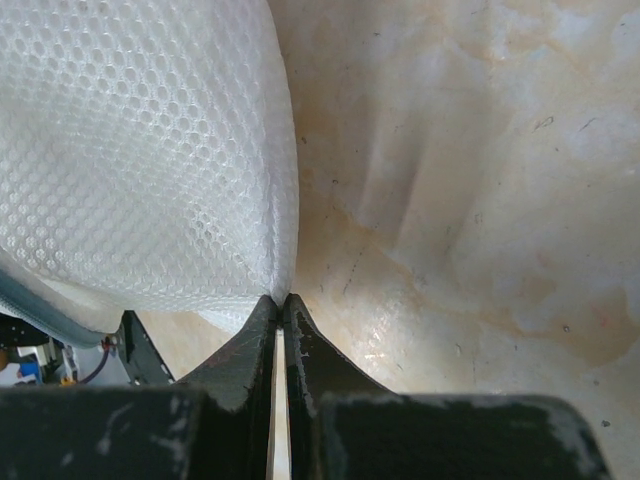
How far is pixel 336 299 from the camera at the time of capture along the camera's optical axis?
6.94 inches

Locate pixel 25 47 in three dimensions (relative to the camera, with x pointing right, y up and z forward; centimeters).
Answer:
(-10.5, 6.9, 14.7)

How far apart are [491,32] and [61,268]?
0.562 feet

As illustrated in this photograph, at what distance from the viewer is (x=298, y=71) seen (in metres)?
0.16

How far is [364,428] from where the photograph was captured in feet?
0.10

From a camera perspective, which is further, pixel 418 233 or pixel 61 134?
pixel 61 134

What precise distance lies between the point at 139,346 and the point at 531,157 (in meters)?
0.44

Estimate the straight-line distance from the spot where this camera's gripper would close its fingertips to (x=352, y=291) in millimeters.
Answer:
32

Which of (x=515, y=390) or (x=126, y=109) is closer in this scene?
(x=515, y=390)

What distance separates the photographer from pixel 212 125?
0.16 metres

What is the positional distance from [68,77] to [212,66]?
0.05m

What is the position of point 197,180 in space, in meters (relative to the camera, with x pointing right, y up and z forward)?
(-0.048, 0.023, 0.165)

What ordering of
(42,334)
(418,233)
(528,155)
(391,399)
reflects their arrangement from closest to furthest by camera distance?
1. (391,399)
2. (528,155)
3. (418,233)
4. (42,334)

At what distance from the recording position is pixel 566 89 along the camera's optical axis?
0.10m

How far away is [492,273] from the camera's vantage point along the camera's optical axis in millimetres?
121

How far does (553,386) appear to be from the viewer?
0.378 ft

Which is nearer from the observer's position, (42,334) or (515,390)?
(515,390)

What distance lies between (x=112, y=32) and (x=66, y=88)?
0.03 metres

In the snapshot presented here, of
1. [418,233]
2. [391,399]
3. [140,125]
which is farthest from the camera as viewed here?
[140,125]

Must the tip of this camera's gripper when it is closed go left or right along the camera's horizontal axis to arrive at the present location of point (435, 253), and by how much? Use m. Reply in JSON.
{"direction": "right", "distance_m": 0.048}

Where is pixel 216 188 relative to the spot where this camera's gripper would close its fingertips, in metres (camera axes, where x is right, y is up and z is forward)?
(-0.027, 0.041, 0.016)

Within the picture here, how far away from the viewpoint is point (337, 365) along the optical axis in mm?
87

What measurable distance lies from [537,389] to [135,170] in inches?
6.08

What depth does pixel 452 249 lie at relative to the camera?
0.13m

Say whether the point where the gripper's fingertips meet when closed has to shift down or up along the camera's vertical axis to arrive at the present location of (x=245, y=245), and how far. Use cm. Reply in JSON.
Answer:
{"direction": "up", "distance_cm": 1.9}

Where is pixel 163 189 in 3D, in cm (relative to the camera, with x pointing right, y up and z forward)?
(-6.2, 2.0, 16.8)

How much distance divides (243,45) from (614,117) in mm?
114
